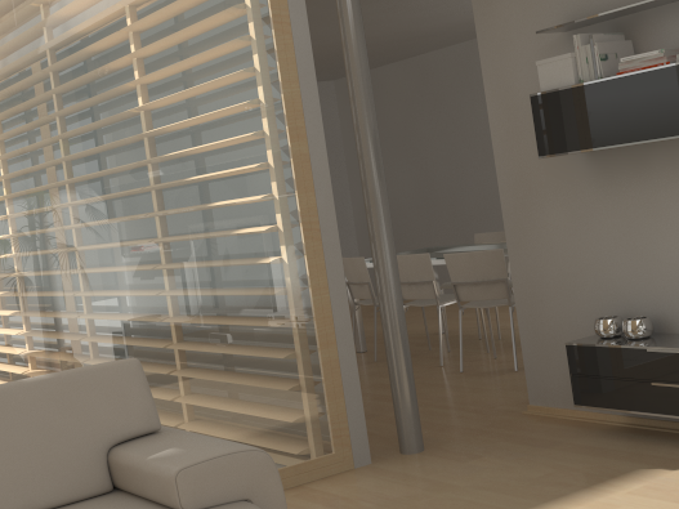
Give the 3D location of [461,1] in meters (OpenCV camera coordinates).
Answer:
(0.98, -2.03, 9.13)

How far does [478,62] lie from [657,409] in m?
7.21

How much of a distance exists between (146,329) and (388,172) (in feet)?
28.3

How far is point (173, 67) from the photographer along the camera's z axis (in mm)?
5096

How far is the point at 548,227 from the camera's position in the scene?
5928 mm

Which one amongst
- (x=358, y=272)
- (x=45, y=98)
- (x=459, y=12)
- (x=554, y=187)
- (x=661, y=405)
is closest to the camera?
(x=45, y=98)

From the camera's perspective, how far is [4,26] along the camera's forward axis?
4675 mm

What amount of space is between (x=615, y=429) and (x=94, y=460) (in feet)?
9.11

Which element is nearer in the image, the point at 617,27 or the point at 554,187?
the point at 617,27

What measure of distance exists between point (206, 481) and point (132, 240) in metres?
1.68

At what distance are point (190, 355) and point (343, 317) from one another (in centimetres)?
83

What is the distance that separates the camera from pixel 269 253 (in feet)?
17.5

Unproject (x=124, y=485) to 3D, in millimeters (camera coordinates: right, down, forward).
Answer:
(-719, 768, 3838)

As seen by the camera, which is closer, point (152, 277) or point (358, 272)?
point (152, 277)

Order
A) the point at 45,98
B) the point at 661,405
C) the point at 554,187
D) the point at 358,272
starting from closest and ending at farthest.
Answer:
the point at 45,98, the point at 661,405, the point at 554,187, the point at 358,272

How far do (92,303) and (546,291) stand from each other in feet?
7.96

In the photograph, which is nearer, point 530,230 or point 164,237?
point 164,237

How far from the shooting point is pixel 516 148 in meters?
6.03

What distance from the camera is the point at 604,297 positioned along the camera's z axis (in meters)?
5.68

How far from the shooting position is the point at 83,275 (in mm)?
4835

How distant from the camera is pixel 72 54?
484 centimetres

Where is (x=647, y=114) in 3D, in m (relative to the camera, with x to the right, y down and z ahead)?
(1.31, -0.60, 4.90)

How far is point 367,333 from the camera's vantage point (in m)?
10.6
